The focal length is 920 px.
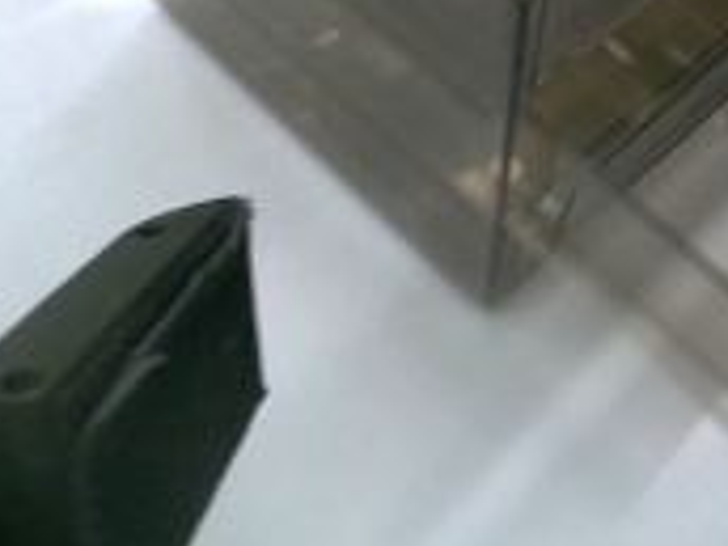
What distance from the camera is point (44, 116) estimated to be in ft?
0.816

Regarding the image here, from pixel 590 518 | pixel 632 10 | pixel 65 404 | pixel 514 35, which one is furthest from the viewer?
pixel 590 518

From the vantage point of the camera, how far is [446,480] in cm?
19.9

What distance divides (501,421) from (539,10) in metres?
0.100

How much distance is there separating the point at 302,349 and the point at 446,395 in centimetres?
3.4

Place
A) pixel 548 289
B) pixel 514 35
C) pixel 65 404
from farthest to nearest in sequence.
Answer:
pixel 548 289 > pixel 514 35 > pixel 65 404

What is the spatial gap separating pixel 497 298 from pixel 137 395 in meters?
0.148

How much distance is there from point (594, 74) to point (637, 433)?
83mm

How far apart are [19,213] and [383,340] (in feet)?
0.304

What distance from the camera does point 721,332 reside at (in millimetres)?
157

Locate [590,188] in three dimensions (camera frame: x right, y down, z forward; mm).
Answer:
(41, -15, 163)

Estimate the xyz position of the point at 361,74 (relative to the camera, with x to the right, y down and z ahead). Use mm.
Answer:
(0, -41, 189)

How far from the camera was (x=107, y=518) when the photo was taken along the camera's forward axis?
6.8 cm

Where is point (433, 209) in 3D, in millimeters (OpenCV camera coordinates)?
(16, -14, 201)

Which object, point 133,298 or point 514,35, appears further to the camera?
point 514,35

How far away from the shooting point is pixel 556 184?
0.557ft

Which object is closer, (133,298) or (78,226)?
(133,298)

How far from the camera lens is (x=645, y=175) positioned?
0.229 m

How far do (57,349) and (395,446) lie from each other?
5.53 inches

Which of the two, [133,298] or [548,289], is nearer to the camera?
[133,298]

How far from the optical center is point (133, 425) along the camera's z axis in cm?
7.1

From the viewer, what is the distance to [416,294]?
0.220 metres

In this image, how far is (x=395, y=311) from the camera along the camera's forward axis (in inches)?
8.58
